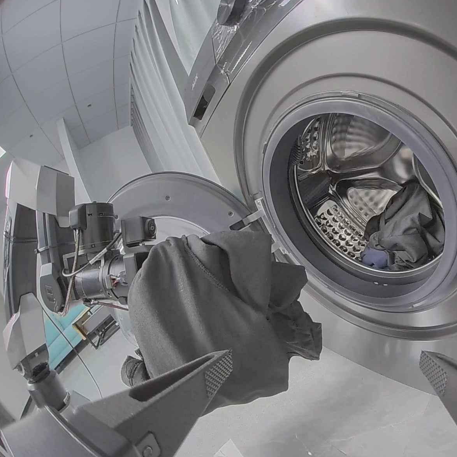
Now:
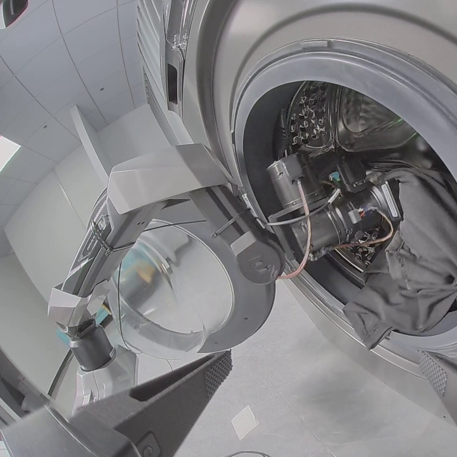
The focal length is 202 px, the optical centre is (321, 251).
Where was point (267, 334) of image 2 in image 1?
hidden
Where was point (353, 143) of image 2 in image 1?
[339, 166]
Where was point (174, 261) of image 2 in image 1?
hidden
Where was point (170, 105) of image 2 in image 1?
[193, 121]
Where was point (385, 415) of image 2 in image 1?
[386, 404]
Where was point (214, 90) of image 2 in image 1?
[253, 112]
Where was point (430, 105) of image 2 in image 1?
[408, 130]
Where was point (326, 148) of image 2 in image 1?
[316, 170]
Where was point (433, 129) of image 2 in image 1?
[410, 141]
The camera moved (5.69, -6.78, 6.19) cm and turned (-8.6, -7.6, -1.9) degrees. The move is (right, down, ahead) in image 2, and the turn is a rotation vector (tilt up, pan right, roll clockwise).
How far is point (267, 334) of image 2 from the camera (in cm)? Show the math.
Same point in image 1: hidden, so can't triangulate
Depth: about 81.5 cm
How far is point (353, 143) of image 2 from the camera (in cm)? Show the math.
Same point in image 1: (339, 166)
Lens distortion: too large to triangulate
Depth: about 44.1 cm
